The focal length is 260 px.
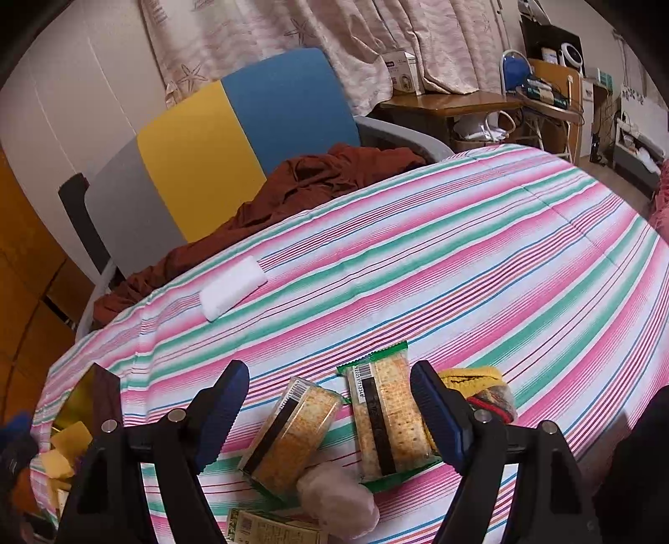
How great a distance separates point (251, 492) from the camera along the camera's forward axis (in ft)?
0.542

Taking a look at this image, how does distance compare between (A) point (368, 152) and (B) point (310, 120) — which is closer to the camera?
(A) point (368, 152)

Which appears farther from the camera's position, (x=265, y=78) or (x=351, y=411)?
(x=265, y=78)

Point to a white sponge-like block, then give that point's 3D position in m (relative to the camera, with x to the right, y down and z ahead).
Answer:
[232, 287], at (-0.126, -0.007, 0.321)

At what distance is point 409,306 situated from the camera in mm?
245

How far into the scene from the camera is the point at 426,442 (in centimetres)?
14.6

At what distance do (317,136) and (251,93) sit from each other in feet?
0.939

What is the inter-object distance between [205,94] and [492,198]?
3.014 ft

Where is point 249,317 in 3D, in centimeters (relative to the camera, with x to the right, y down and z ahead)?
(-9.6, 3.0, 30.0)

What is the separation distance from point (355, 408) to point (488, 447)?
13.6 centimetres

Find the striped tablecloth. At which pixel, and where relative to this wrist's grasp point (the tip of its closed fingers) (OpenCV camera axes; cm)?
(460, 260), offset (14.6, -7.3, 13.0)

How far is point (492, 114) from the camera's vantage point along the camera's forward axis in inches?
27.65

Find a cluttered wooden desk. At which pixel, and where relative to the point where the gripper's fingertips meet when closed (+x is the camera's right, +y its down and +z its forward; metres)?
[460, 101], offset (0.478, -0.732, 0.519)

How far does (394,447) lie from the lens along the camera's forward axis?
151 mm

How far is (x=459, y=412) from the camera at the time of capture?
0.073m

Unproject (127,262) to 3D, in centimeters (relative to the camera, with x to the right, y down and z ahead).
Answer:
(-84.5, -12.8, 83.6)

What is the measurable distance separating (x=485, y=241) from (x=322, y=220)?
0.237 m

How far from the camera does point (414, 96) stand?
79.2 centimetres

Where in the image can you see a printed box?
(272, 527)

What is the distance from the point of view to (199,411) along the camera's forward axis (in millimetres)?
74

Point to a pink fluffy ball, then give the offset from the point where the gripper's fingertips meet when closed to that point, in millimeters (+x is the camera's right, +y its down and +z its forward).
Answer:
[339,498], offset (5, 90, -8)

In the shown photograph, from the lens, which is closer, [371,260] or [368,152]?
[371,260]

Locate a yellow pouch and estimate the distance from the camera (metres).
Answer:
[481, 385], 0.140 metres
